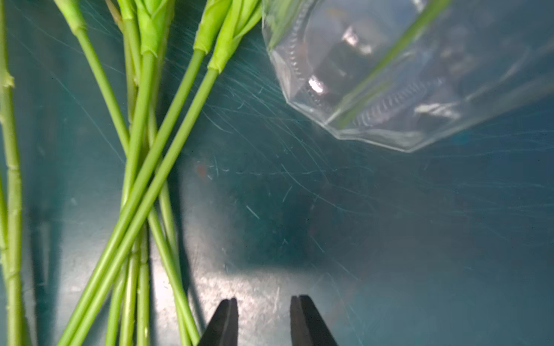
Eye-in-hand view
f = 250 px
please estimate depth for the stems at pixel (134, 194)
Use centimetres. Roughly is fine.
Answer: Looking through the camera, the stems at pixel (134, 194) is about 11 centimetres away.
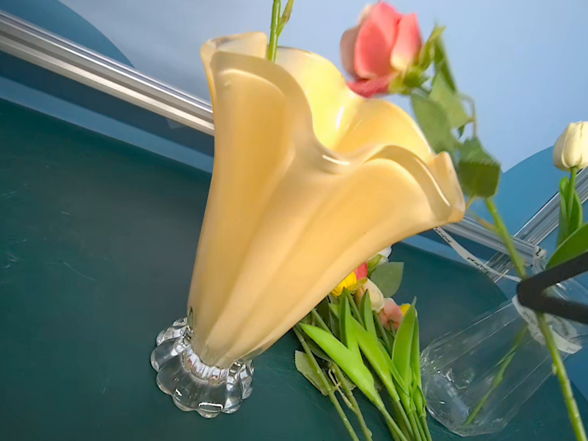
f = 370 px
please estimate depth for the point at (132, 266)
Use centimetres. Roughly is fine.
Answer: Looking through the camera, the point at (132, 266) is about 33 centimetres away.
